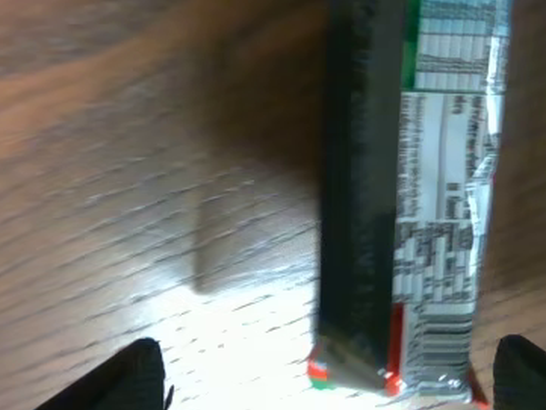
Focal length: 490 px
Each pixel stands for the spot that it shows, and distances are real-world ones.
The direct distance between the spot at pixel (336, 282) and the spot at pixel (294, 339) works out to 4 centimeters.
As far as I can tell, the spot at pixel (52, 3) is 10 centimeters from the camera.
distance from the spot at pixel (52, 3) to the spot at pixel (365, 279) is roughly 8 centimeters
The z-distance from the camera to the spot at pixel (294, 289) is 11 centimeters.
